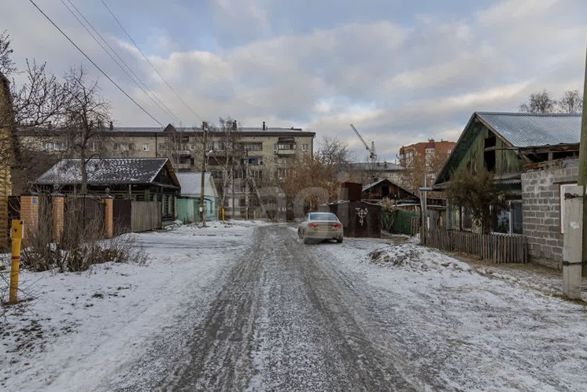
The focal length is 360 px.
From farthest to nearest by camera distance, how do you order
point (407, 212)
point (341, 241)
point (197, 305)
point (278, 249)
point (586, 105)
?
point (407, 212)
point (341, 241)
point (278, 249)
point (586, 105)
point (197, 305)

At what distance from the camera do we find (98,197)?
17072mm

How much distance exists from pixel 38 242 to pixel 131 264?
2240 millimetres

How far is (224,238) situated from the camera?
2015 cm

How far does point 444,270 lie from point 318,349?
6.17m

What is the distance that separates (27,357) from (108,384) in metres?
1.31

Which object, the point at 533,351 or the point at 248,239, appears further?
the point at 248,239

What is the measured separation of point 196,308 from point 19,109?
147 inches

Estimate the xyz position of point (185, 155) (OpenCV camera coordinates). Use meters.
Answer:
(-19.35, -7.18, 62.57)

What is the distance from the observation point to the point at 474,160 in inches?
669

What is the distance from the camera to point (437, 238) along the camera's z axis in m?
15.0

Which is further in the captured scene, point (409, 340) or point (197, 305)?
point (197, 305)

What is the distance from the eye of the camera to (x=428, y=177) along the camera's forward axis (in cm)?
5127

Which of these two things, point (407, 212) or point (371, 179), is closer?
point (407, 212)

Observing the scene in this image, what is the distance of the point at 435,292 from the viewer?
7240mm

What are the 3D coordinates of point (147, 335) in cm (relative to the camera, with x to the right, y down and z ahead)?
(-189, 181, 444)

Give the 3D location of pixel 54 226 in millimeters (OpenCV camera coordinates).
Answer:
(-5583, 708, 7944)

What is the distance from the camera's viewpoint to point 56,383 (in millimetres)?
3106

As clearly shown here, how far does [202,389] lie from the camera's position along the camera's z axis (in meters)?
3.10

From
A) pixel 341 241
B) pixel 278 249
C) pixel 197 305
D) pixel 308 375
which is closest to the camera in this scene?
pixel 308 375

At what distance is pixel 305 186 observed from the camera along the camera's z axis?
143 feet

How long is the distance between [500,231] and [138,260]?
511 inches

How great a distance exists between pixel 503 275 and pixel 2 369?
987 cm
